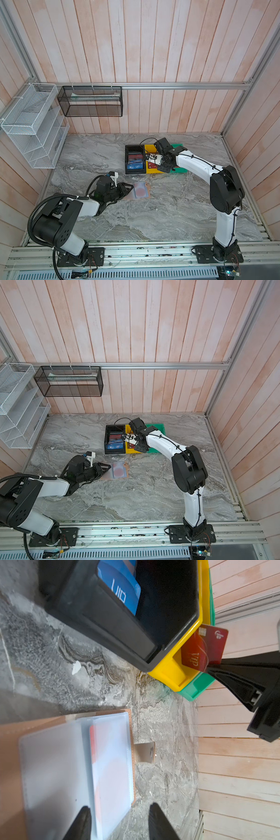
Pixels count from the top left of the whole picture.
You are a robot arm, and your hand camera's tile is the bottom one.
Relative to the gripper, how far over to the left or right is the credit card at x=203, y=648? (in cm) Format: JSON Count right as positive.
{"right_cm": 10.9}
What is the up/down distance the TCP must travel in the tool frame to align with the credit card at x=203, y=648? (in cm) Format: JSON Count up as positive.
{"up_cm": 6.4}
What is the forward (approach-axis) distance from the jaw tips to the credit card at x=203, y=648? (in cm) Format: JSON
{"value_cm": 16.3}
